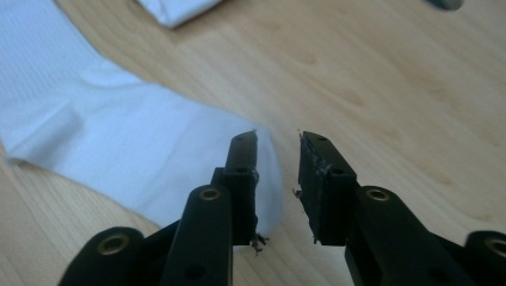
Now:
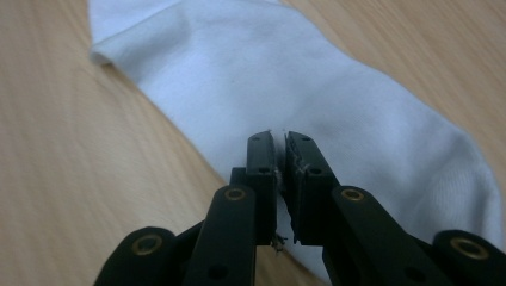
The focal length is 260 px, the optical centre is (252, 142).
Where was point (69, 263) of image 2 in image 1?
out of view
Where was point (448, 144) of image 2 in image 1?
hidden
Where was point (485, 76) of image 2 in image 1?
[270, 95]
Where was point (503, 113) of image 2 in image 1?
[284, 117]
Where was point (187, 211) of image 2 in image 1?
[59, 230]
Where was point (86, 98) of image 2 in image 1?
out of view
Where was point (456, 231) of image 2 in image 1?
on the gripper
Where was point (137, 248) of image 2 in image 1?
on the gripper
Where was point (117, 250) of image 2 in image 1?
on the gripper
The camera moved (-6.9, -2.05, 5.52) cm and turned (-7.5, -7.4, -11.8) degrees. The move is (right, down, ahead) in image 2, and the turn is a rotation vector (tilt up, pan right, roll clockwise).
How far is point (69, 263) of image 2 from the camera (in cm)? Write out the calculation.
In image 1: out of view, so can't triangulate
Depth ~ 10.3 cm
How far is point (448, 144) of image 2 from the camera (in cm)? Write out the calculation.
In image 1: hidden, so can't triangulate
Depth ~ 9.9 cm
